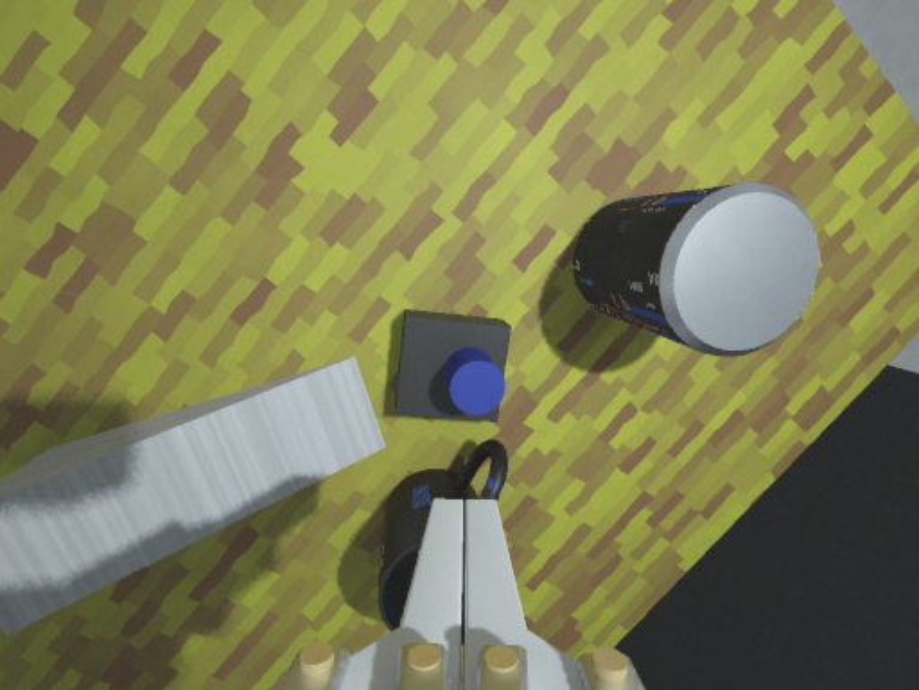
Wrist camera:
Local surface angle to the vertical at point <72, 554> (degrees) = 68
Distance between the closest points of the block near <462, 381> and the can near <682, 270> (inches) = 2.0
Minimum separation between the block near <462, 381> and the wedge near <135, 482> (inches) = 0.6
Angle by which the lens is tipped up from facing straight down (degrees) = 15
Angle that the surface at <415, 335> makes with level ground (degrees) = 0
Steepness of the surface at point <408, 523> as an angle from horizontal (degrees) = 89
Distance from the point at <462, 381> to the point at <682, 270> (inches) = 4.6
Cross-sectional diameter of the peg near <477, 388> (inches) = 1.2
